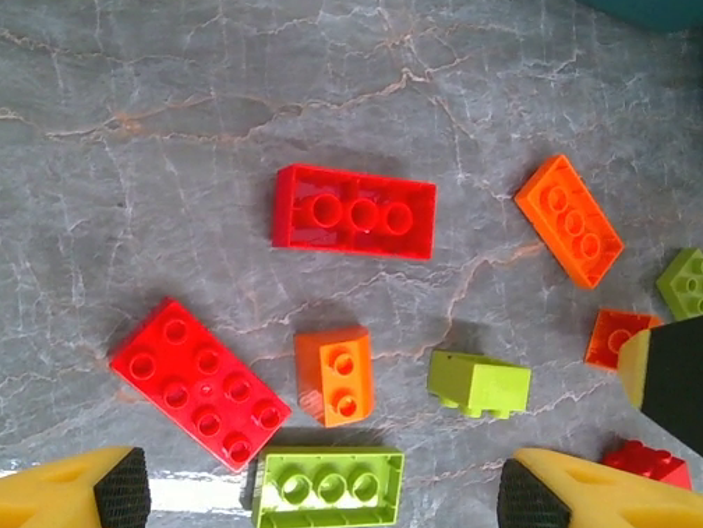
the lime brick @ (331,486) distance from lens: 9 inches.
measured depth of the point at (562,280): 12 inches.
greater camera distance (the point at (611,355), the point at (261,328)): The point at (611,355).
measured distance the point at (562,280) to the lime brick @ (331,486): 6 inches.
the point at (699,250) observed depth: 13 inches.
